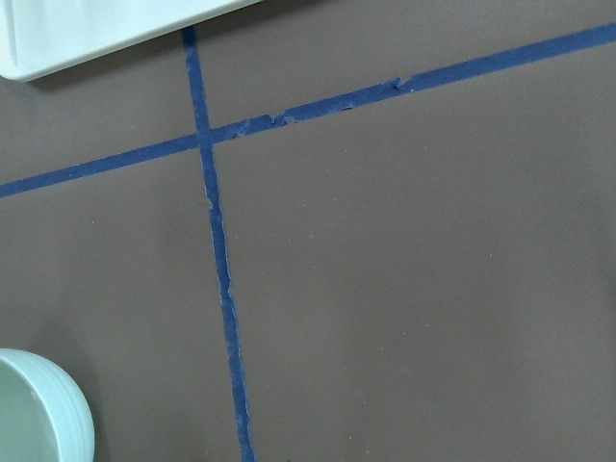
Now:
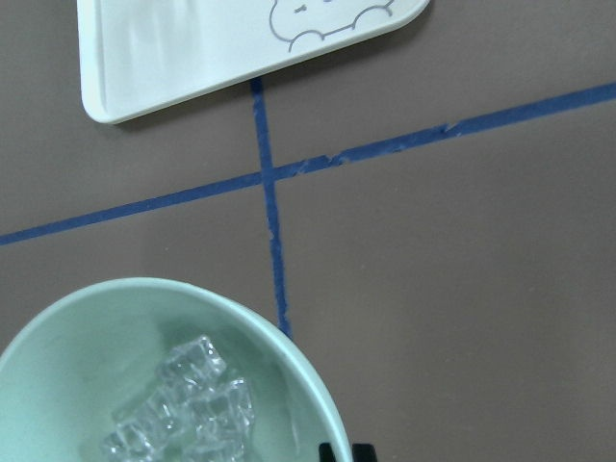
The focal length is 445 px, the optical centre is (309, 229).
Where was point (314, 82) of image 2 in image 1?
[254, 32]
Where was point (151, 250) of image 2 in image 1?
[75, 225]
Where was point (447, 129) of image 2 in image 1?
[400, 84]
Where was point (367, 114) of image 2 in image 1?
[313, 68]
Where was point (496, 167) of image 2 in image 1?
[451, 126]
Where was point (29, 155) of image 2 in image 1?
out of view
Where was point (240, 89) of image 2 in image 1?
[170, 41]
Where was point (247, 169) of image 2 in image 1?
[181, 132]
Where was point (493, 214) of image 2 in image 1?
[448, 176]
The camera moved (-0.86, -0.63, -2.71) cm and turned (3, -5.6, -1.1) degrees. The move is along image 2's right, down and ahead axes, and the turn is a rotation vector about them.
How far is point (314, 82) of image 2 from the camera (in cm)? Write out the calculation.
In image 1: (254, 32)
Lens distortion: small
Without the rotation = (254, 32) rotated by (-3, 5.6, 1.1) degrees = (302, 60)
Shift in y = 60 - 82 = -22 px
Pixels from centre = 60 - 229 = -169 px
Depth = (focal length · move down - pixels from centre · move ahead) / shift = (445 · (-0.63) - (-169) · (-2.71)) / (-22) = (-280.35 - 457.99) / (-22) = -738.34 / (-22) = 33.6 cm
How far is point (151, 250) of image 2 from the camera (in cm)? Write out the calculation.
In image 1: (75, 225)
Lens distortion: small
Without the rotation = (75, 225) rotated by (-3, 5.6, 1.1) degrees = (128, 244)
Shift in x = 128 - 151 = -23 px
Pixels from centre = 128 - 309 = -181 px
Depth = (focal length · move right - pixels from centre · move ahead) / shift = (445 · (-0.86) - (-181) · (-2.71)) / (-23) = (-382.7 - 490.51) / (-23) = -873.21 / (-23) = 38.0 cm
